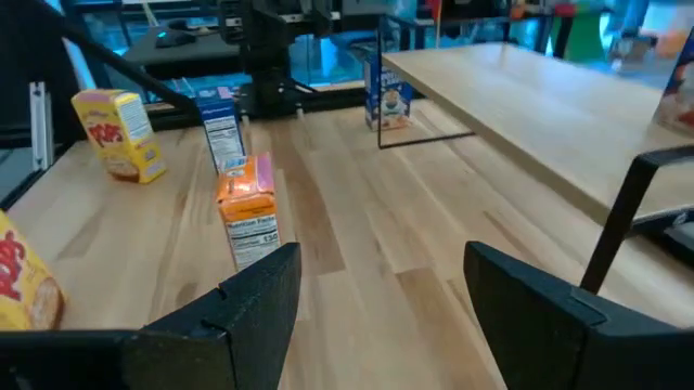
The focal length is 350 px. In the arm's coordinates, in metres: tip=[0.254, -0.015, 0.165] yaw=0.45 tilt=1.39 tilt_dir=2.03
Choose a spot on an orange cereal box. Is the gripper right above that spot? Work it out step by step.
Orange cereal box: pixel (33, 302)
Spot straight below the gripper: below the image
Offset right in the image ≈ -0.268 m
Offset up in the image ≈ 0.106 m
Image right, in the arm's axes = (cos(yaw), sin(yaw)) = (cos(0.45), sin(0.45)) = (0.900, 0.435)
Image up, in the arm's axes = (-sin(yaw), cos(yaw)) = (-0.435, 0.900)
Move = offset right * image right + offset up * image up = -0.268 * (0.900, 0.435) + 0.106 * (-0.435, 0.900) = (-0.287, -0.021) m
New position = tip + move = (0.254, -0.015) + (-0.287, -0.021) = (-0.033, -0.036) m
Length of the move = sqrt((-0.287)^2 + (-0.021)^2) = 0.288 m
Lined up (within 0.02 m)? 0.288 >= 0.02, so no
